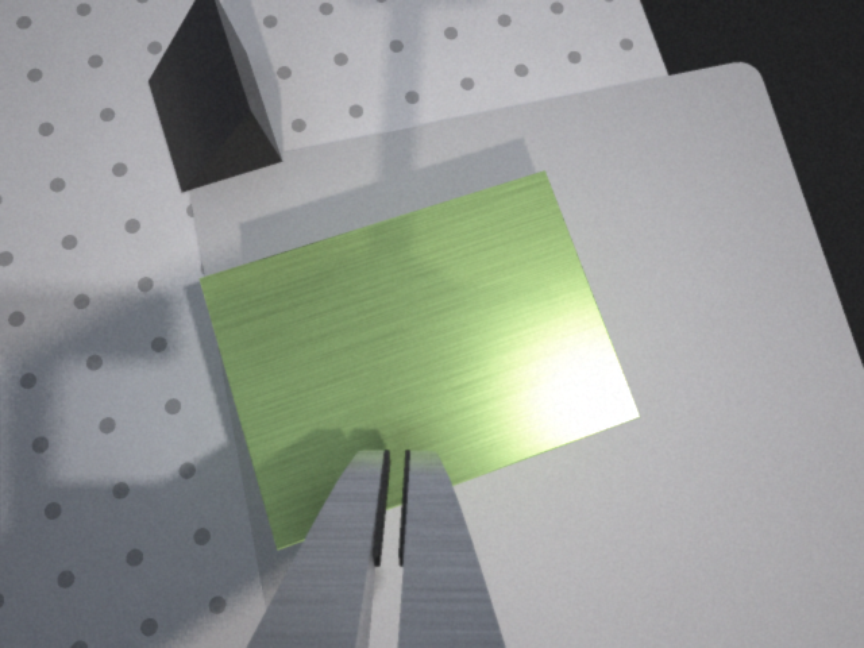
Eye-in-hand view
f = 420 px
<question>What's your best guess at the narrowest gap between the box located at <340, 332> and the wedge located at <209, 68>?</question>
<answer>0.064 m</answer>
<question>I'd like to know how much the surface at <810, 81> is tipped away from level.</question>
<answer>90°</answer>
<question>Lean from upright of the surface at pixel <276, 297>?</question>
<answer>90°</answer>
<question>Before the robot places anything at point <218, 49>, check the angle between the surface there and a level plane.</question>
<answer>39°</answer>
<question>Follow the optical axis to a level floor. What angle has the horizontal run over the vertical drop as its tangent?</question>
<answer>7°</answer>
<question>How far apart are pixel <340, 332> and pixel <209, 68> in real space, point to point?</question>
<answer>0.139 m</answer>
